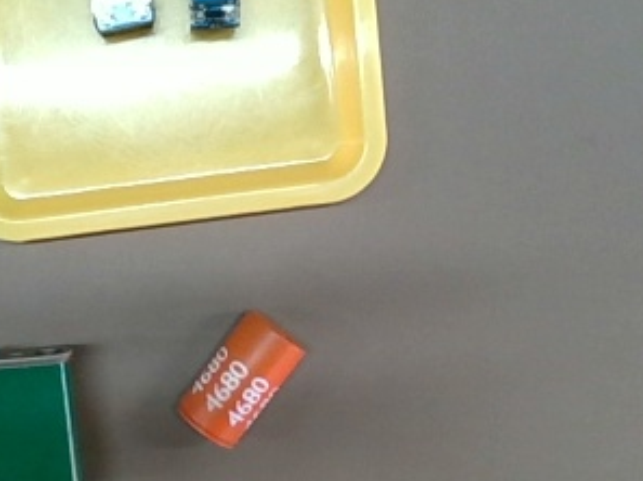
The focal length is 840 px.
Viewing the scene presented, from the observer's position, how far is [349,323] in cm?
56.2

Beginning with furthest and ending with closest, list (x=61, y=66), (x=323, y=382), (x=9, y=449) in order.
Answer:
(x=323, y=382)
(x=61, y=66)
(x=9, y=449)

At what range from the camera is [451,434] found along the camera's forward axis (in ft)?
1.907

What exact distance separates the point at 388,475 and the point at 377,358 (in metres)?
0.083

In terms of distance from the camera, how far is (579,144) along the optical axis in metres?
0.577

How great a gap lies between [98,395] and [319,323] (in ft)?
0.506

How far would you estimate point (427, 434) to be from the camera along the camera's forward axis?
57.9cm

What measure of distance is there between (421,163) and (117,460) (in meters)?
0.280

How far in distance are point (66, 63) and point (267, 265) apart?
180mm

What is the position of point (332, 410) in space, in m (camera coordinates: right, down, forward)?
(0.007, 0.115, 0.566)

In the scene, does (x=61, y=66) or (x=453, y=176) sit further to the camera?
(x=453, y=176)

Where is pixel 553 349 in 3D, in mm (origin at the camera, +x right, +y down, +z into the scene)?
(154, 75, 588)

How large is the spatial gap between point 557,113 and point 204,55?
229mm

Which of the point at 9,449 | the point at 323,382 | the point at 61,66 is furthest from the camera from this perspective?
the point at 323,382

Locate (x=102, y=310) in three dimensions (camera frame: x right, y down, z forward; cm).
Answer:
(-14.3, 4.6, 53.3)

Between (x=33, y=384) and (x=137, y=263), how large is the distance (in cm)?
10.8

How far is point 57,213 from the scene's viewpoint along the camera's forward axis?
50.3 centimetres

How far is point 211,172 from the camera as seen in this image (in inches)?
21.16

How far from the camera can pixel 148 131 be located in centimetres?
52.9

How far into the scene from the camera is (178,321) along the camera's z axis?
1.782 feet

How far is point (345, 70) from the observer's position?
53.6 centimetres

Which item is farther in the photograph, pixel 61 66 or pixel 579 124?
pixel 579 124
